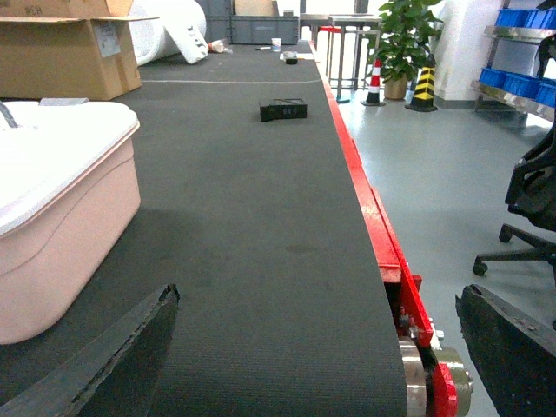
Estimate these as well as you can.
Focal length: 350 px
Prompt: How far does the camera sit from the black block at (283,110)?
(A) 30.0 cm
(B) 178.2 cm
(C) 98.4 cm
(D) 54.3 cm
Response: C

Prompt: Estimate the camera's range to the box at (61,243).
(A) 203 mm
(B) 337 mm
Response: B

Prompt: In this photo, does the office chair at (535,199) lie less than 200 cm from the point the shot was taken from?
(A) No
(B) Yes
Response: B

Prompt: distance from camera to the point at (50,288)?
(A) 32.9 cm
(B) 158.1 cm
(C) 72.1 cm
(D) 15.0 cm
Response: A

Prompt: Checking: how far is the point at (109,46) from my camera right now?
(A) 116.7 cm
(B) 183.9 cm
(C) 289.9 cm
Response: A

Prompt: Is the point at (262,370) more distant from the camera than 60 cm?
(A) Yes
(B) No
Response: B

